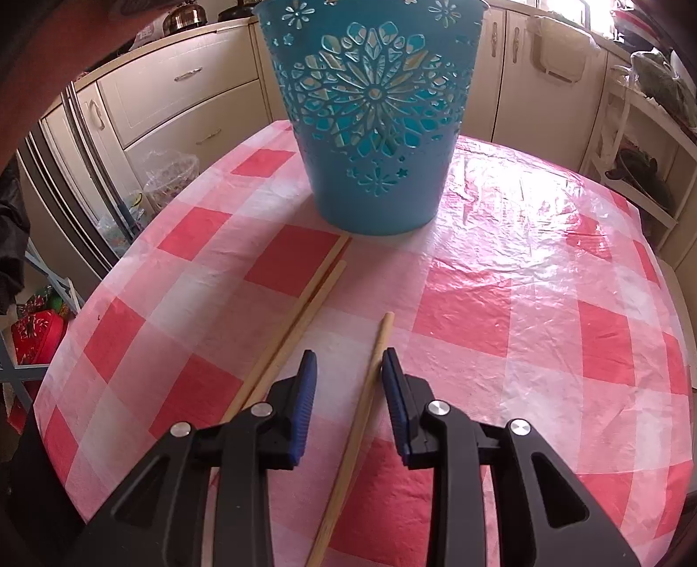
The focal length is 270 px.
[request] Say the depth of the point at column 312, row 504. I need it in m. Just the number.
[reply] 0.087
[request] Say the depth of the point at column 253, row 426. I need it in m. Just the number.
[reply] 0.067
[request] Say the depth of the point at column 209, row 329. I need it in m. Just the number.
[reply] 0.145
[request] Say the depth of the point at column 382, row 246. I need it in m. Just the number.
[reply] 0.178
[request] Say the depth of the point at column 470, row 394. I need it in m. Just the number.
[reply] 0.113
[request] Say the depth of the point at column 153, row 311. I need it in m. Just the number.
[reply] 0.155
